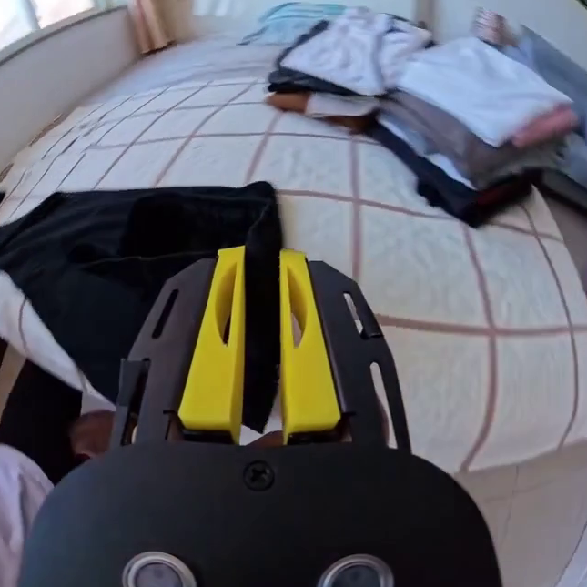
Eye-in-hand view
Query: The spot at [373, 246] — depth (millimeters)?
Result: Close to 324 mm.
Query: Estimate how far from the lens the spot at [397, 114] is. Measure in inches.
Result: Approximately 13.3 in.
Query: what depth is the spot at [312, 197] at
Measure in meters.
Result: The depth is 0.368 m.
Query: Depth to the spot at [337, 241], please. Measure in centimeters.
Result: The depth is 32.7 cm.
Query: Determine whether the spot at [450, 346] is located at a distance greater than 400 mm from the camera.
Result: No
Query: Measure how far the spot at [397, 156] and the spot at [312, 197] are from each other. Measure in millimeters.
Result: My estimate is 205 mm.
